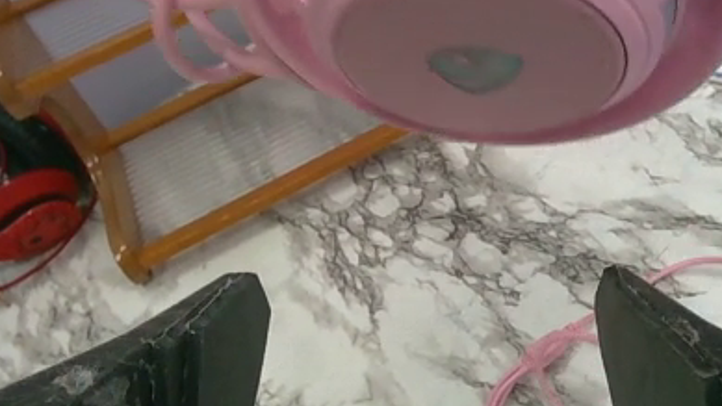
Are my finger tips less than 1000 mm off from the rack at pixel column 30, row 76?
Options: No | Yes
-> Yes
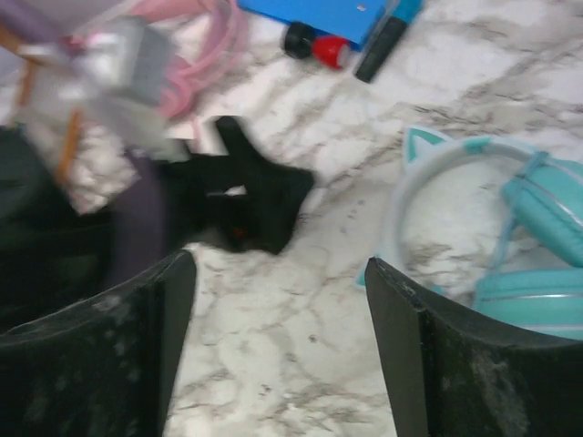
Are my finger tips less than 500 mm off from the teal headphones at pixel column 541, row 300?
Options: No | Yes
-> Yes
